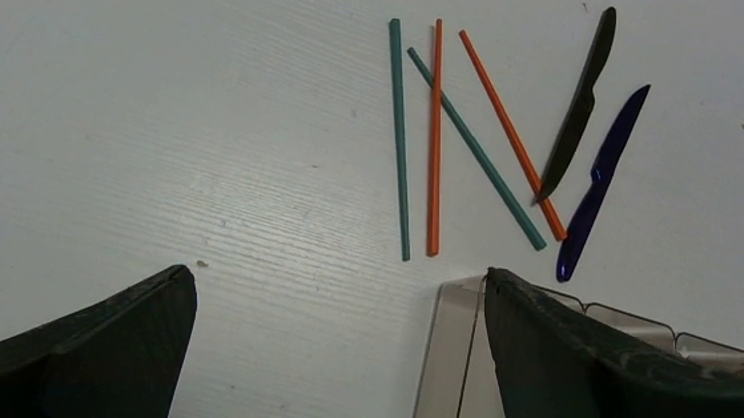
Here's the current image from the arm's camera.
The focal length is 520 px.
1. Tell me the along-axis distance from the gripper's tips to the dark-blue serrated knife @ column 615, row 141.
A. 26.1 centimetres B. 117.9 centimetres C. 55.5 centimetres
A
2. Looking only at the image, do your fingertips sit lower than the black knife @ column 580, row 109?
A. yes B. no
A
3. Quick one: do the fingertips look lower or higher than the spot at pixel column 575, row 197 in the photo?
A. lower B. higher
A
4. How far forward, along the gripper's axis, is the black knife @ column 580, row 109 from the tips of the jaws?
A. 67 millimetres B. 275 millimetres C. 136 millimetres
B
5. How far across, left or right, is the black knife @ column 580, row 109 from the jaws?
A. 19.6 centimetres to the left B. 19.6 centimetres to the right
B
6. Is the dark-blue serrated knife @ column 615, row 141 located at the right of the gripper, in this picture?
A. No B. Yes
B
